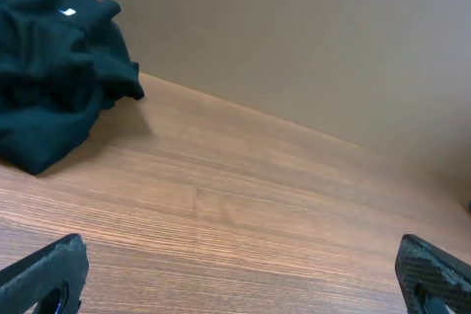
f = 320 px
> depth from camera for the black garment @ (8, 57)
~29 cm
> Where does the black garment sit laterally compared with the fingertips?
22 cm to the left
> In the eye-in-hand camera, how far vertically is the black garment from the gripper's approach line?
1 cm up
